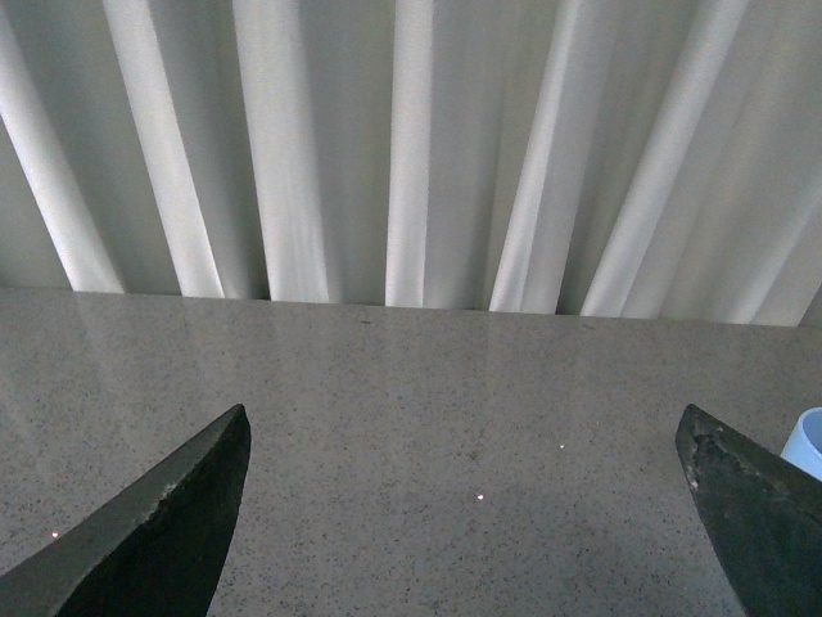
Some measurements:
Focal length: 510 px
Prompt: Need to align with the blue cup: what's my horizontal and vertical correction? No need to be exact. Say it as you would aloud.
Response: Right by twenty-five centimetres, then down by eighteen centimetres

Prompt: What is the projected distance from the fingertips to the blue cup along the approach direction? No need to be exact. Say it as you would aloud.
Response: Seventeen centimetres

